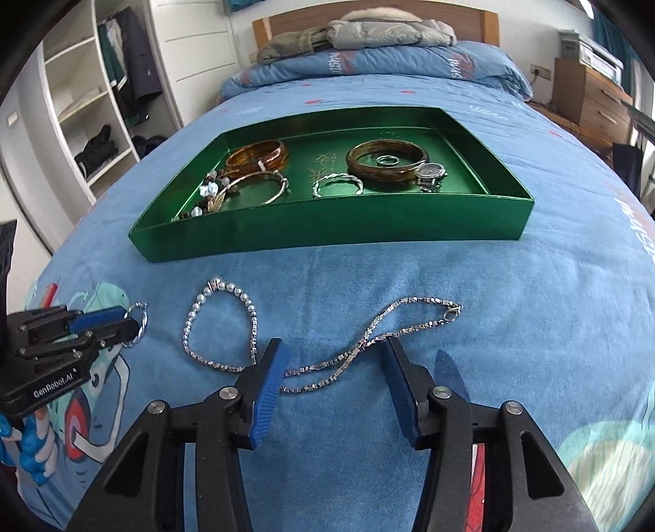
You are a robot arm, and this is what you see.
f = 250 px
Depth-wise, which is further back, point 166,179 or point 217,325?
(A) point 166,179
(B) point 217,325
A
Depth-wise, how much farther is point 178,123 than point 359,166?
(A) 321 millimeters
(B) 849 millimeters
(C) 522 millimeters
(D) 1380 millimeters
B
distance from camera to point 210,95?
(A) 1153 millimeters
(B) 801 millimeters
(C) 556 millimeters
A
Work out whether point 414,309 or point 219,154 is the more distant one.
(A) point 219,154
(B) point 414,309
A
